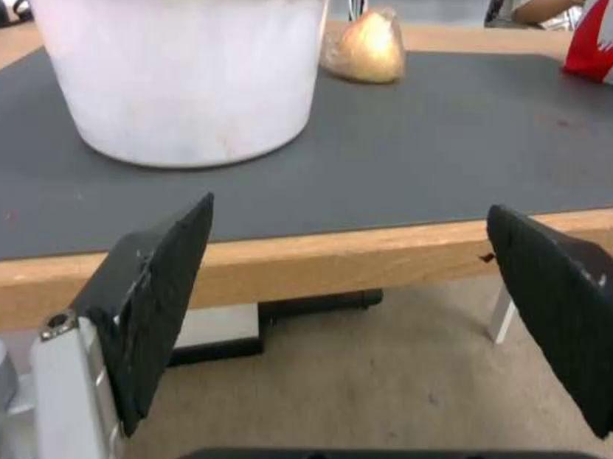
| pixel (487, 130) to pixel (405, 260) depth separation (cm) | 11.8 |
| nearer to lens (pixel (605, 23) / pixel (259, 345)) | pixel (605, 23) |
| camera-to-pixel (416, 266) distance (cm) | 20.8 |
| pixel (111, 221) z-depth (cm) | 20.0 |
| distance camera to pixel (575, 355) (cm) | 8.7 |
